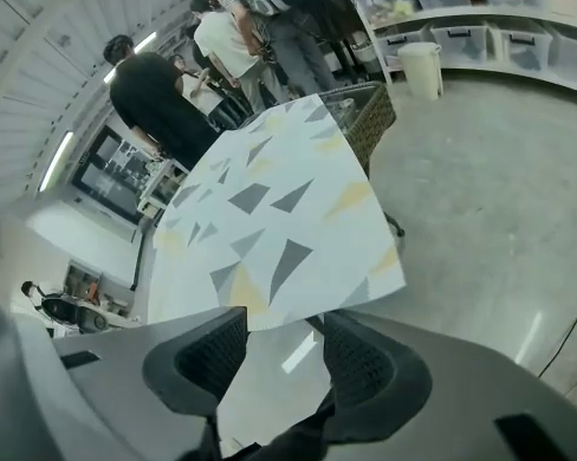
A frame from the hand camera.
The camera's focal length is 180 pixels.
farthest of the spot at pixel <438, 192> and the spot at pixel <416, 141>	the spot at pixel <416, 141>
farthest of the spot at pixel <381, 163> and the spot at pixel <248, 67>	the spot at pixel <248, 67>
farthest of the spot at pixel <186, 147> and the spot at pixel <441, 197>	the spot at pixel <186, 147>
